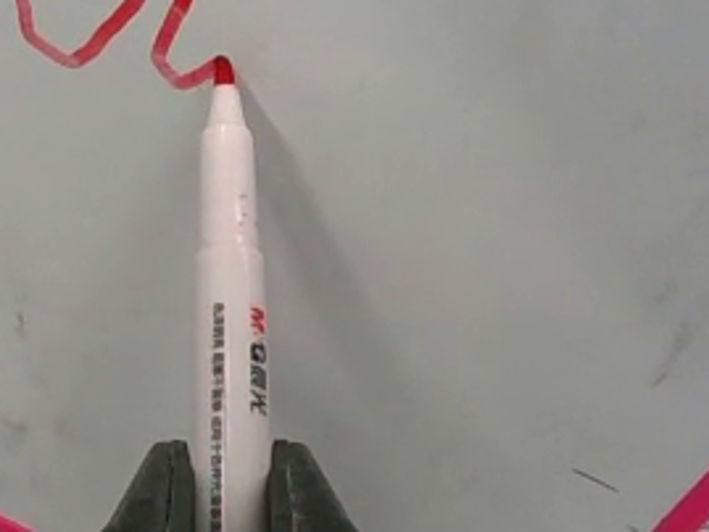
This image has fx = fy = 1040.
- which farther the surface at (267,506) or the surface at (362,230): the surface at (362,230)
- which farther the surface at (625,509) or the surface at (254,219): the surface at (625,509)
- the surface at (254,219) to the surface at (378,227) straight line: 2.6 centimeters
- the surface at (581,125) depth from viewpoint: 14.6 centimeters
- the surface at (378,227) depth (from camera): 16.4 centimeters
